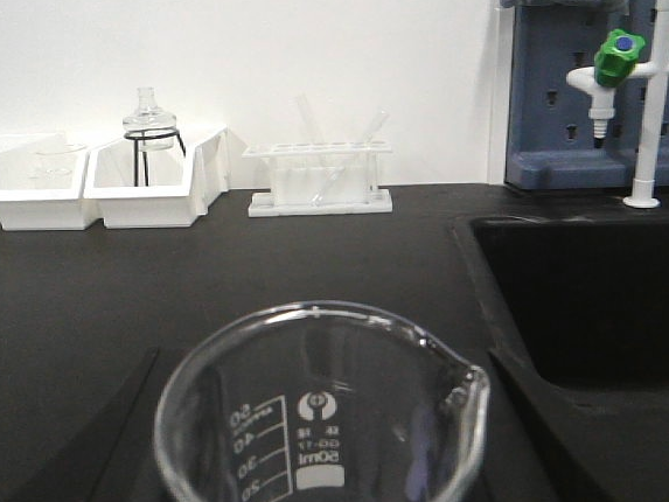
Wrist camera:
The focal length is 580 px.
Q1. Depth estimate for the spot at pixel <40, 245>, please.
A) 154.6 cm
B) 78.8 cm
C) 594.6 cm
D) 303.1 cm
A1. B

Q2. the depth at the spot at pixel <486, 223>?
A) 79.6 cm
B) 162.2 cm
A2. A

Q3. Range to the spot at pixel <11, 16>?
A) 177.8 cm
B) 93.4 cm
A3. B

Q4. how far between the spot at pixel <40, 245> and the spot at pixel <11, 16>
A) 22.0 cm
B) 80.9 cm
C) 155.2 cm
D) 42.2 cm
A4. D

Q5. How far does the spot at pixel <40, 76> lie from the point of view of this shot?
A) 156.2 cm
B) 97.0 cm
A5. B

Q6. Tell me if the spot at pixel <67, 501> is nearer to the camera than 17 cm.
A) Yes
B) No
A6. A

